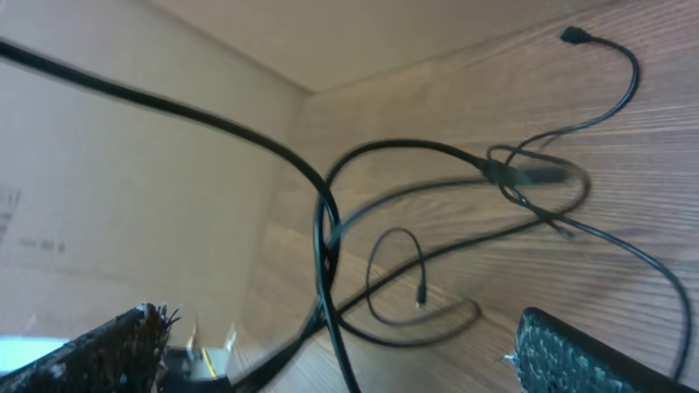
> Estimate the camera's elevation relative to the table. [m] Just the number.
0.401
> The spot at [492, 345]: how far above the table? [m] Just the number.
0.000
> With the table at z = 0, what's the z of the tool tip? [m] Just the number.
0.339
